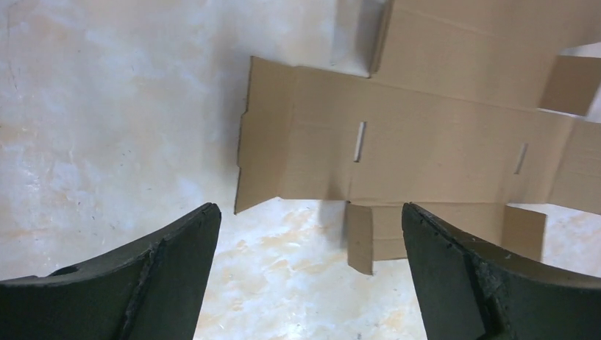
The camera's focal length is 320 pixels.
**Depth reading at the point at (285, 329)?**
26 cm

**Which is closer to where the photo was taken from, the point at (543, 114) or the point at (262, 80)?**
the point at (262, 80)

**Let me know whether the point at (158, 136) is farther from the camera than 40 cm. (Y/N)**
N

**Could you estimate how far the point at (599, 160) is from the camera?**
31 cm

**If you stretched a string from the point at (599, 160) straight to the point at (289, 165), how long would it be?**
33 cm

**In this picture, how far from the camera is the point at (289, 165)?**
22 cm

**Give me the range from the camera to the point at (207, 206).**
14 cm

